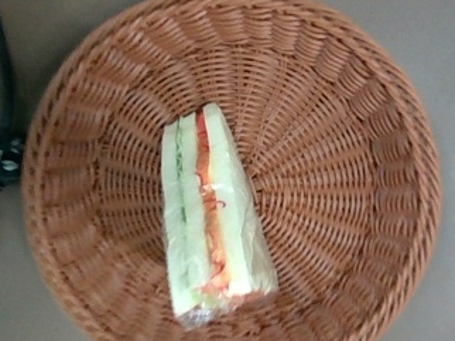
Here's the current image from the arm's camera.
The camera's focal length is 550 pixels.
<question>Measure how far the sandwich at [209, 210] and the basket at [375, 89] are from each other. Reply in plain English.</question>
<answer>approx 143 millimetres</answer>
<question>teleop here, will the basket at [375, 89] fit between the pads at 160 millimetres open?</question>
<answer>Nope</answer>
